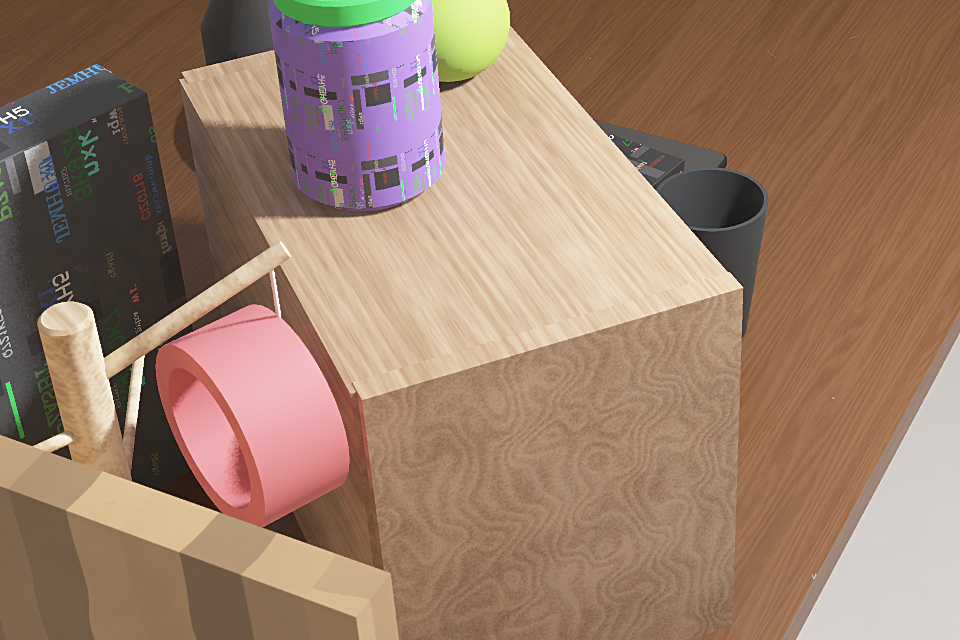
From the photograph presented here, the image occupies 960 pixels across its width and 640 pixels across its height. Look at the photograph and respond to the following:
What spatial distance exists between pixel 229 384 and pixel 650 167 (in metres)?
0.57

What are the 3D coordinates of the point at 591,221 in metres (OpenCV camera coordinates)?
(0.060, -0.053, 1.004)

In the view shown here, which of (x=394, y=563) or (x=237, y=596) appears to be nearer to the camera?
(x=237, y=596)

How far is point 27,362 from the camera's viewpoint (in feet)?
3.61

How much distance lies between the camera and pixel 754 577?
1.13m

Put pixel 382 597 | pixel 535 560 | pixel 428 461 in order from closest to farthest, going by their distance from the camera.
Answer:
pixel 382 597, pixel 428 461, pixel 535 560

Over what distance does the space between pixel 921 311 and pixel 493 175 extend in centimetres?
42.1

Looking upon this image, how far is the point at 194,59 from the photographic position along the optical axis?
5.513ft

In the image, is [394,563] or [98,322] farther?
[98,322]

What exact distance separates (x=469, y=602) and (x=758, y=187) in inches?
16.12

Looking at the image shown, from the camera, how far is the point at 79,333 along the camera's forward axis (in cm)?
85.0

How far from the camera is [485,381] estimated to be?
91.8 centimetres

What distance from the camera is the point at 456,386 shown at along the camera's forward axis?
91.3cm

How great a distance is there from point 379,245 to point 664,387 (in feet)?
0.56

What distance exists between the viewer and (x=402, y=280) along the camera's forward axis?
0.97m

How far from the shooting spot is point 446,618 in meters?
1.00

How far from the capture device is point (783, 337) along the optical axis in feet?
4.30

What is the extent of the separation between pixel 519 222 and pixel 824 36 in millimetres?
725

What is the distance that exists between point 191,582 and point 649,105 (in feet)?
3.44

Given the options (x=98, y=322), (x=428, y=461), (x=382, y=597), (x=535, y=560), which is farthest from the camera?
(x=98, y=322)

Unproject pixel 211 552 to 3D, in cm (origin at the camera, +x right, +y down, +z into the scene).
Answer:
(-8.3, 7.2, 57.5)

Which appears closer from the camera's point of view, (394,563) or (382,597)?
(382,597)

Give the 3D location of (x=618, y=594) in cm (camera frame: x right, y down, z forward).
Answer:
(7.8, 15.4, 104.5)
